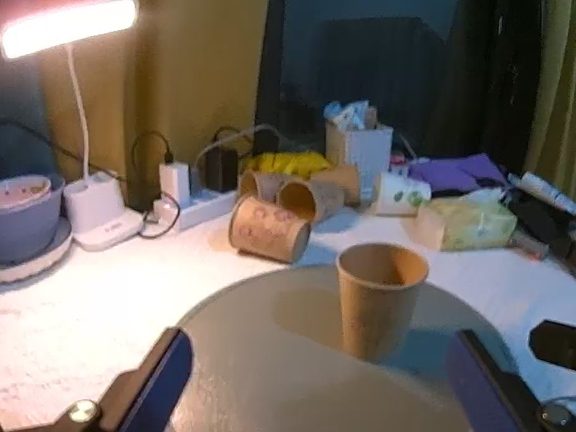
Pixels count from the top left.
measured distance the white cloth at column 13, row 354 to the brown paper cup at column 375, row 311 (cm): 33.0
width across the brown paper cup at column 375, row 311 (cm): 6.0
the brown paper cup at column 375, row 311 maximum length (cm): 9.5
the brown paper cup at column 375, row 311 camera distance (cm): 28.3
